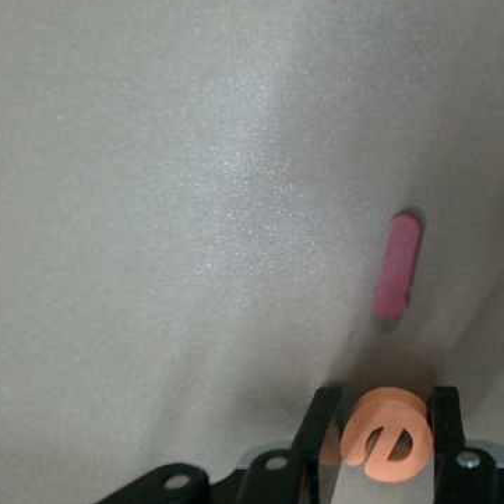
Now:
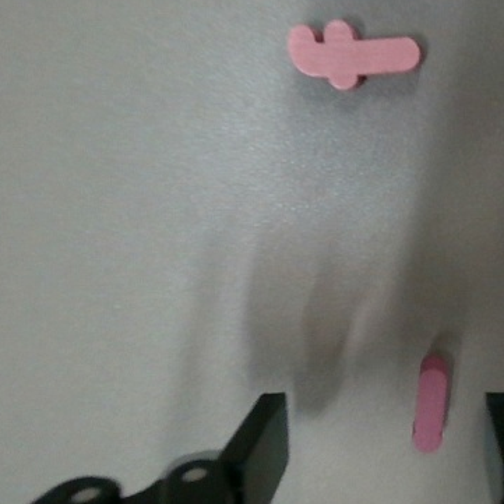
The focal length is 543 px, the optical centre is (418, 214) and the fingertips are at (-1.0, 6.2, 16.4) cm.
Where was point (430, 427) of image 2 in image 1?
[395, 288]
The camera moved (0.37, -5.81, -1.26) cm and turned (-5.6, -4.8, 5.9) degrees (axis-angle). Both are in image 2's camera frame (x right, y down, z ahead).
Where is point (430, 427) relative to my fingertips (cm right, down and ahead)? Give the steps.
Match in image 1: (395, 288)
Lens distortion: small
With the camera's turn undone = (395, 288) rotated by (5.6, 4.8, -5.9) degrees = (445, 234)
Shift in y = 234 - 427 = -193 px
Pixels from centre = 234 - 214 = 20 px
Depth = (focal length * move down - pixels from centre * move ahead) / shift = (543 * (-5.81) - 20 * (-1.26)) / (-193) = (-3154.83 - (-25.2)) / (-193) = -3129.63 / (-193) = 16.2 cm
Right of the camera = (x - centre x) * depth / focal length = (430 - 418) * 16.2 / 543 = 0.4 cm
Down from the camera = (y - centre y) * depth / focal length = (427 - 214) * 16.2 / 543 = 6.4 cm
Offset = (right, down, depth) - fingertips = (0.4, 6.4, 16.2) - (-1.0, 6.2, 16.4) = (1.4, 0.2, -0.2) cm
Would closing now pinch that exact spot? yes
